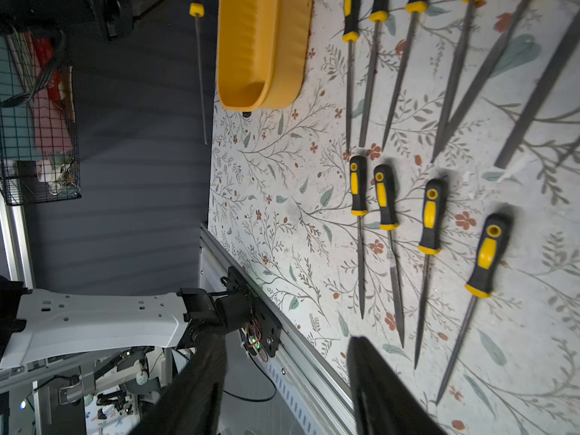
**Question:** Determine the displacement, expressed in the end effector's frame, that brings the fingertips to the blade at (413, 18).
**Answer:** Right by 11.2 cm; up by 12.8 cm; forward by 21.4 cm

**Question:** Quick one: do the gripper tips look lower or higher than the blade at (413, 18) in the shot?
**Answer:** Lower

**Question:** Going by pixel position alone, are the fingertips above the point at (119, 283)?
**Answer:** No

